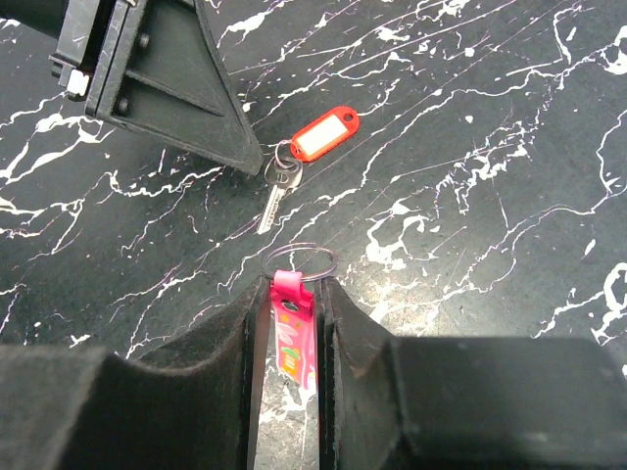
Q: Is the metal key positioned nearer to the camera than the pink tag located at (292, 301), or farther away from it? Answer with closer or farther.
A: farther
Q: Is the pink tag located at (292, 301) down or up from the red tag located at (338, 124), going by the image?
A: down
Q: To reach the metal key, which vertical direction in the picture must the pink tag located at (292, 301) travel?
A: up
Q: If someone dragged the red tag located at (338, 124) to the pink tag located at (292, 301), would that drag bring the object closer to the camera or farther from it?
A: closer
